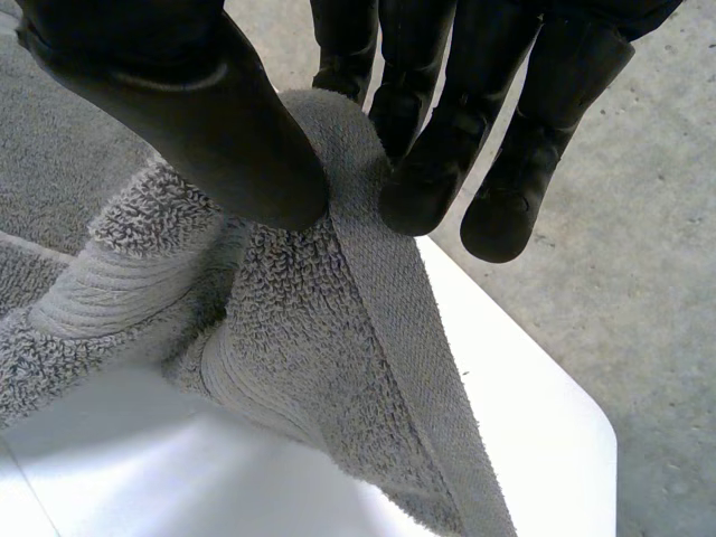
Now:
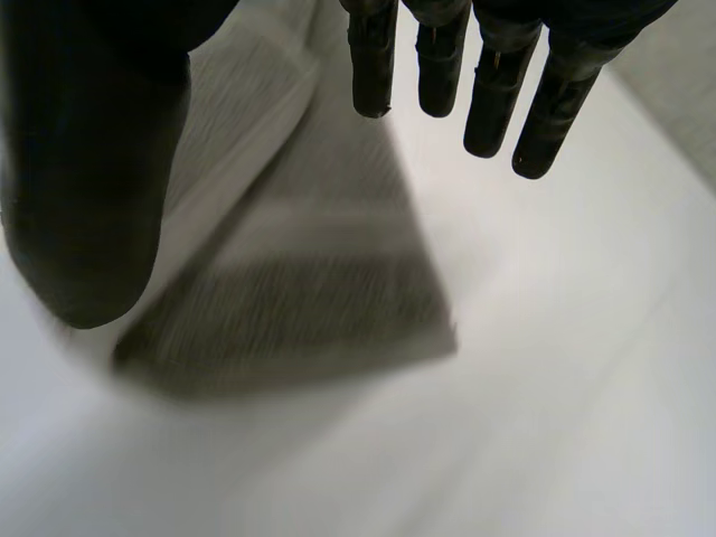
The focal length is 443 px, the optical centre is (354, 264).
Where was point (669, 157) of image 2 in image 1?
[487, 307]
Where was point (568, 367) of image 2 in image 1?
out of view
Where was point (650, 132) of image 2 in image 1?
[467, 285]
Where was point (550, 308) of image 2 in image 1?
[375, 508]
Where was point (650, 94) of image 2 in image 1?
[461, 251]
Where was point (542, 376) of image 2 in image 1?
out of view
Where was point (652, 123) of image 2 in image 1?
[468, 276]
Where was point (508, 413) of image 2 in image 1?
out of view
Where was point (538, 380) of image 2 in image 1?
out of view
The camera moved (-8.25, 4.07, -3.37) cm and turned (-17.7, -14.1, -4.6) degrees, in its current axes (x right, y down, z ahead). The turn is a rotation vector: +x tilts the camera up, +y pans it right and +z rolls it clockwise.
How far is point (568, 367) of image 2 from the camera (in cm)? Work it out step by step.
Same point in image 1: out of view, so can't triangulate
Estimated depth ≈ 37.0 cm
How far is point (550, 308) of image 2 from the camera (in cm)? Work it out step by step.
Same point in image 1: (375, 508)
Lens distortion: small
Corrected for the turn = (375, 508) rotated by (17.7, 14.1, 4.6) degrees = (467, 361)
Shift in x = 467 − 550 = -83 px
Pixels from centre = 467 − 354 = 113 px
Depth = (focal length × move right − pixels from centre × move ahead) / shift = (443 × (-8.25) − 113 × (-3.37)) / (-83) = (-3654.75 − (-380.81)) / (-83) = -3273.94 / (-83) = 39.4 cm
